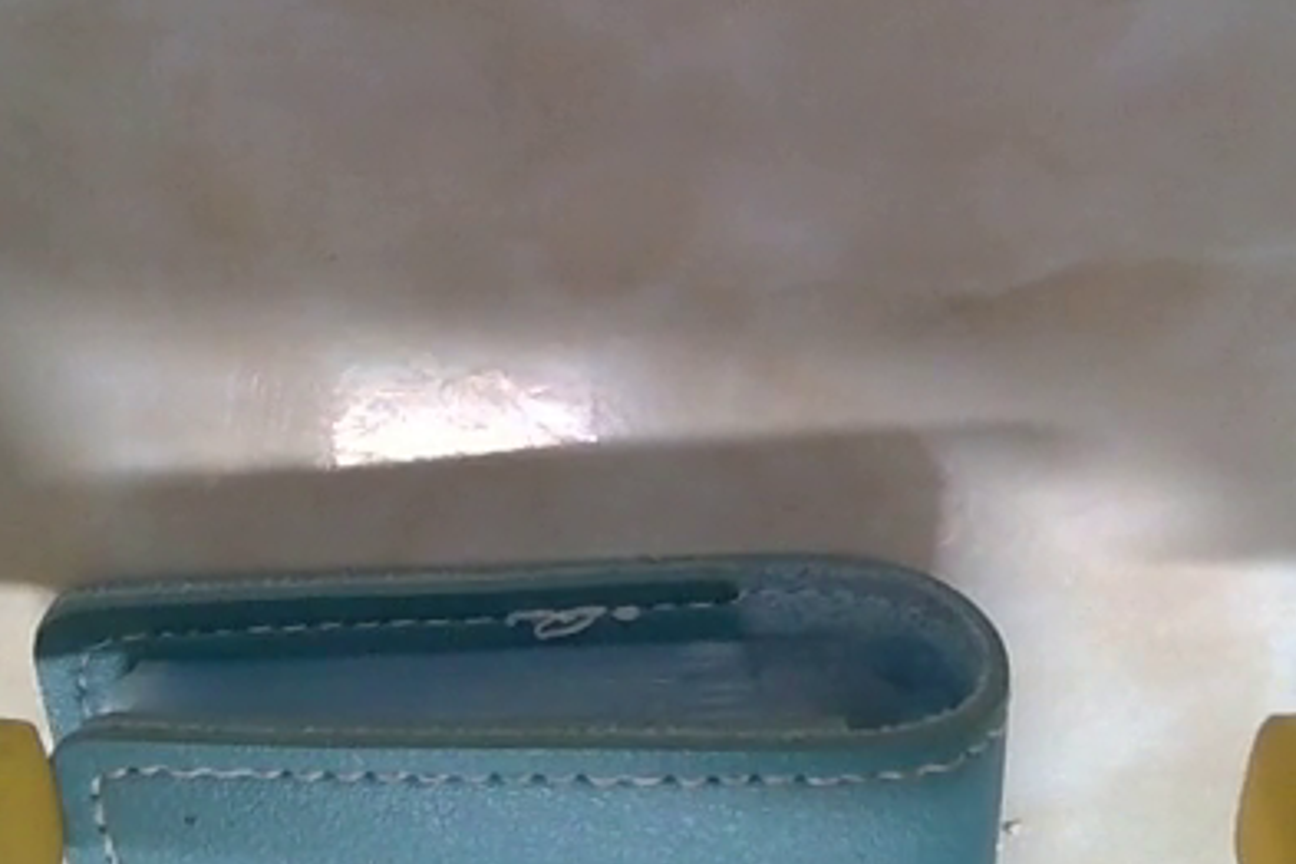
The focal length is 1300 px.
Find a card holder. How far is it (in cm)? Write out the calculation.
Position in the image: (595, 812)
Edge pixels: (67, 812), (997, 812)
Apparent size = 997 - 67 = 930 px
Physical size ≈ 6.9 cm
Depth = focal length · physical size / apparent size = 1300 · 6.9 / 930 = 9.6 cm
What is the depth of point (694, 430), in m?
0.104
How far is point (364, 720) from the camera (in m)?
0.097
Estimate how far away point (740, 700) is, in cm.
9.9
